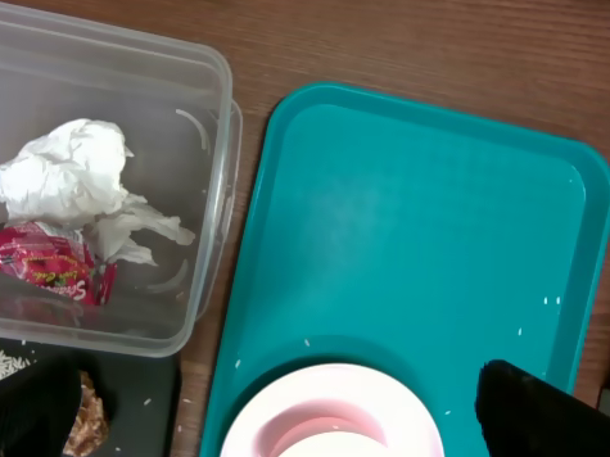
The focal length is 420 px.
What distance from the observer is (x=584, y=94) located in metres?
0.382

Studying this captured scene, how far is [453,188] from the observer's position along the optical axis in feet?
1.203

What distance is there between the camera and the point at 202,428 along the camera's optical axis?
34.6 centimetres

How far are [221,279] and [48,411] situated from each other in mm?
266

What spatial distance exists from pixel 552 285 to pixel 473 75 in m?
0.199

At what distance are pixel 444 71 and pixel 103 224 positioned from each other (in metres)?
0.306

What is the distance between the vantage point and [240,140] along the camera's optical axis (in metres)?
0.342

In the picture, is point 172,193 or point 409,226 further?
point 409,226

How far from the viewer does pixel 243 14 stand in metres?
0.340

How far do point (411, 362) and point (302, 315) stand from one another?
104mm

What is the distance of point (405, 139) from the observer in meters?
0.359

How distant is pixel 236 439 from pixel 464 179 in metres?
0.290

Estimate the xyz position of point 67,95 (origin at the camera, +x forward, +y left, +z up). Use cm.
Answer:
(31.9, 19.0, 10.6)

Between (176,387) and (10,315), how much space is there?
141mm

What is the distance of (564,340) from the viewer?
0.379 meters

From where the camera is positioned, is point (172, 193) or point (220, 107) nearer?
point (220, 107)

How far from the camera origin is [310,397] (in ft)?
1.145

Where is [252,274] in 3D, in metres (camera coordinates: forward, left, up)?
(0.346, 0.044, -0.038)

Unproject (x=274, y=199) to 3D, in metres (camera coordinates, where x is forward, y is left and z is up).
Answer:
(0.347, 0.026, 0.024)

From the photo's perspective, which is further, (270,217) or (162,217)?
(270,217)

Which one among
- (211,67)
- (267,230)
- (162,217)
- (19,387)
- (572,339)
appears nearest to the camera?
(19,387)

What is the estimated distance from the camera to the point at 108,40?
0.234 m

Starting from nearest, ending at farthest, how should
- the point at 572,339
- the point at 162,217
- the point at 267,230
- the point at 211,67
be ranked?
1. the point at 211,67
2. the point at 162,217
3. the point at 267,230
4. the point at 572,339
